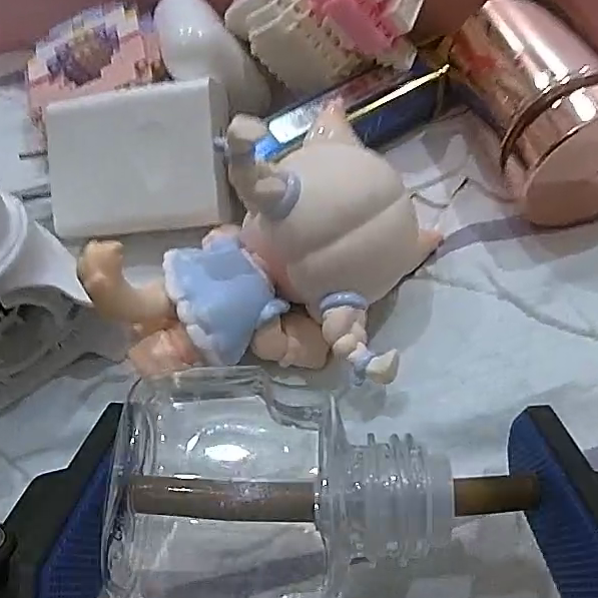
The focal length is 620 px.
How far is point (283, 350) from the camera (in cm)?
14.0
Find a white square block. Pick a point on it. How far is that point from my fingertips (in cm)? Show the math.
Where the fingertips would meet: at (331, 428), depth ≈ 12.9 cm
White square block: at (134, 161), depth ≈ 15.7 cm
Forward = object depth - fingertip depth = 15.7 - 12.9 = 2.8 cm
Right of the fingertips ≈ -5.2 cm
Down from the fingertips ≈ -6.2 cm
Straight-line distance = sqrt(forward^2 + right^2 + down^2) = sqrt(2.8^2 + (-5.2)^2 + (-6.2)^2) = 8.6 cm
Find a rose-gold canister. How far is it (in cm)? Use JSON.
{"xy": [574, 138], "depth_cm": 13.2}
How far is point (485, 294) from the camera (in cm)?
14.9
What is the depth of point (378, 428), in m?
0.133
